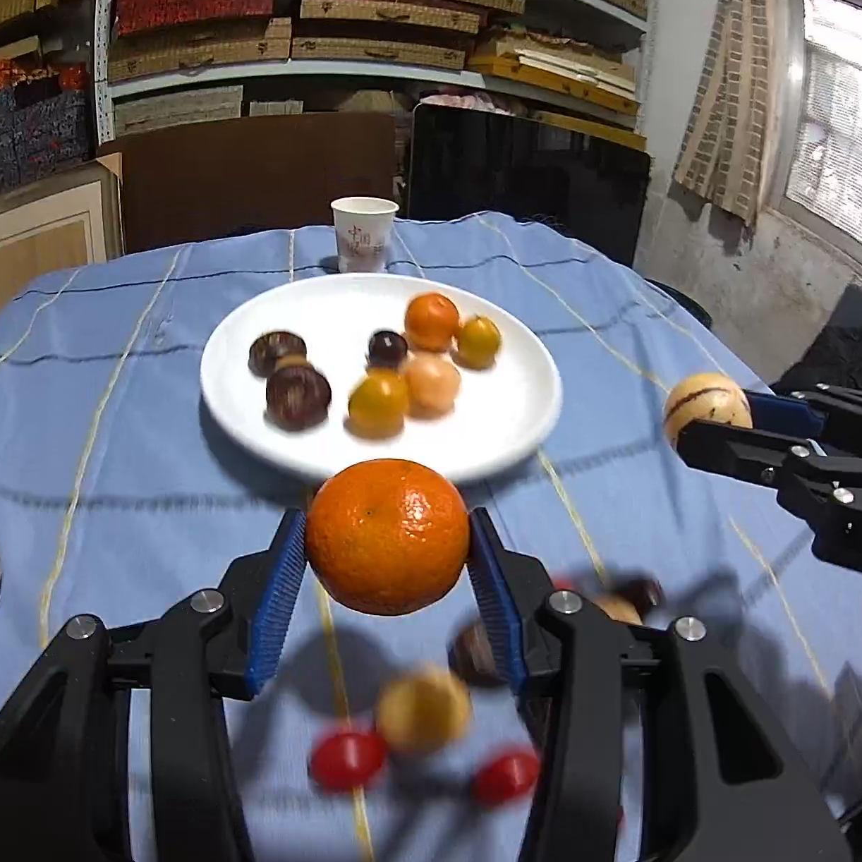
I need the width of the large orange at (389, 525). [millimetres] I'd say 43 millimetres.
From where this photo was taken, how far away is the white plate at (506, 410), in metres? Depth: 0.304 metres.
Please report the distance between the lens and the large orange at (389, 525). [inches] The depth is 4.1 inches.
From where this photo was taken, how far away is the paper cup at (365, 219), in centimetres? 41.7 centimetres or so.
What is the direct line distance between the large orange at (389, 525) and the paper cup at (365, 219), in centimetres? About 38.8 centimetres apart.
